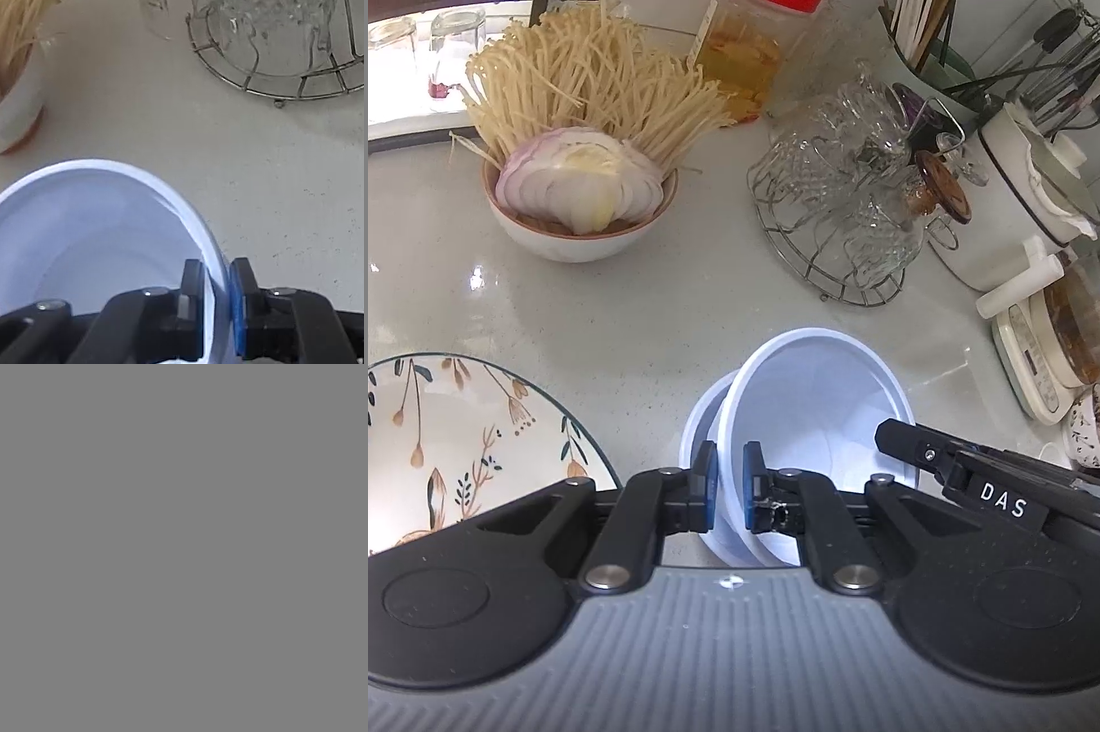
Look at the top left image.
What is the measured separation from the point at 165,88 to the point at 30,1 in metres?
0.108

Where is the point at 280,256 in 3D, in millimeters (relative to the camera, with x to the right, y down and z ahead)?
(50, 39, 240)

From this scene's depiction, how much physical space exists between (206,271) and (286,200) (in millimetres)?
131

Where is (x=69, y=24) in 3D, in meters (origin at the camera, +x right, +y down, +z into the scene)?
(-0.099, -0.136, 0.391)

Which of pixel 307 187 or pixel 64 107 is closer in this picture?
pixel 307 187

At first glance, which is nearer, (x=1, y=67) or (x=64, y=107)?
(x=1, y=67)

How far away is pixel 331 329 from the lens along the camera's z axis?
80 millimetres

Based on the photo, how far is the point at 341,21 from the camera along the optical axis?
290 mm

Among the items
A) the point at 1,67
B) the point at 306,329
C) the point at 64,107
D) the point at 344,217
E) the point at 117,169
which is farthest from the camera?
the point at 64,107

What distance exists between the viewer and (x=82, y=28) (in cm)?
38.2

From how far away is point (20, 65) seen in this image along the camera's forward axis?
0.281 metres

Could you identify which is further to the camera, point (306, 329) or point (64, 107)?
point (64, 107)

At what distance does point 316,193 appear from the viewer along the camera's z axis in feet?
0.818

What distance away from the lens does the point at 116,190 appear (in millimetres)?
172

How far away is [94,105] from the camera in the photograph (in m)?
0.333

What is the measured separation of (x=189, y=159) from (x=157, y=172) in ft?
0.071

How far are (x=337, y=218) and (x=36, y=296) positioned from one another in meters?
0.153

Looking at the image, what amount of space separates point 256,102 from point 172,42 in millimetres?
90

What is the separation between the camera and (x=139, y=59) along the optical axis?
34.0 cm

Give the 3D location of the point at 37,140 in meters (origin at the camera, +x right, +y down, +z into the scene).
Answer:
(-0.106, -0.029, 0.335)

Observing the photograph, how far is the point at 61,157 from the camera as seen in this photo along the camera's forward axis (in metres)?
0.319

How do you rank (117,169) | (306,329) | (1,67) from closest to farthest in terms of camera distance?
(306,329) < (117,169) < (1,67)

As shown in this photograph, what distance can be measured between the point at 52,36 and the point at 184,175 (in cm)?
20.0
